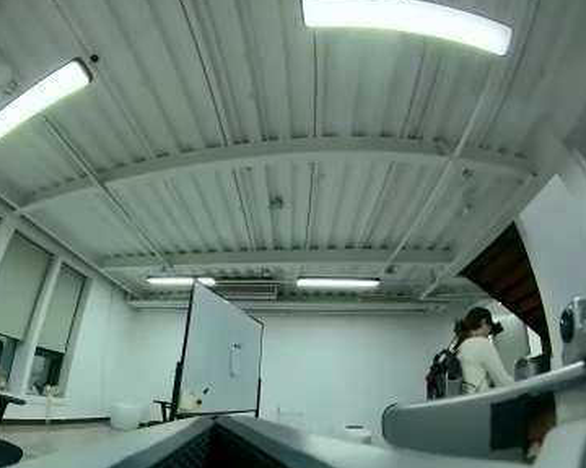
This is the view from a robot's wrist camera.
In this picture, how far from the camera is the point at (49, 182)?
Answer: Roughly 1932 millimetres from the viewpoint.
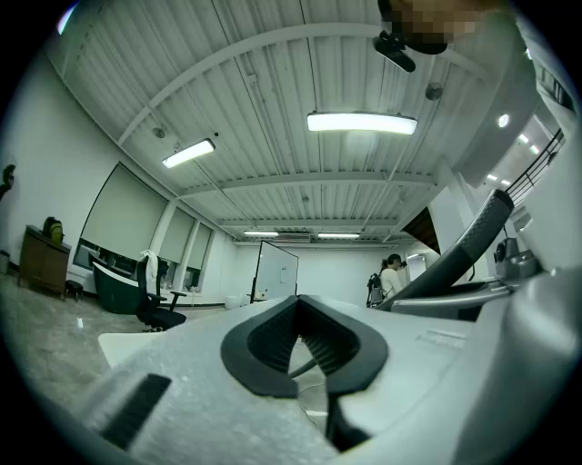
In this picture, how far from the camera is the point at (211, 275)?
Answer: Roughly 4026 millimetres from the viewpoint.
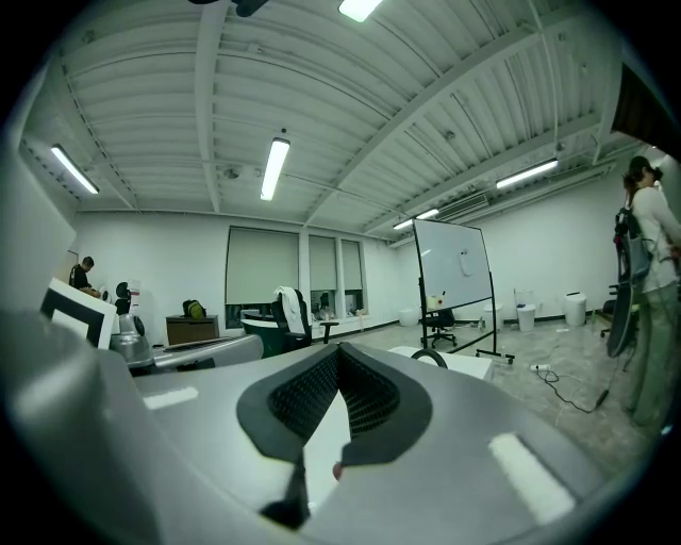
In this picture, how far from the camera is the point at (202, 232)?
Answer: Roughly 2663 millimetres from the viewpoint.
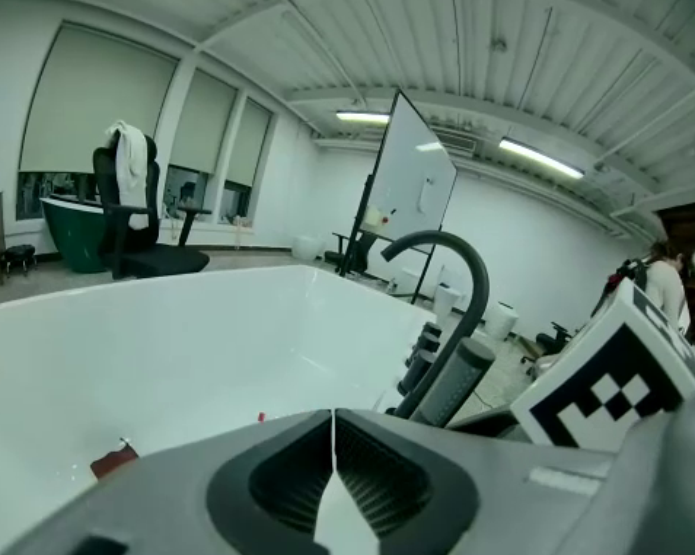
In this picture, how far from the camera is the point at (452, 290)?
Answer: Roughly 3506 millimetres from the viewpoint.
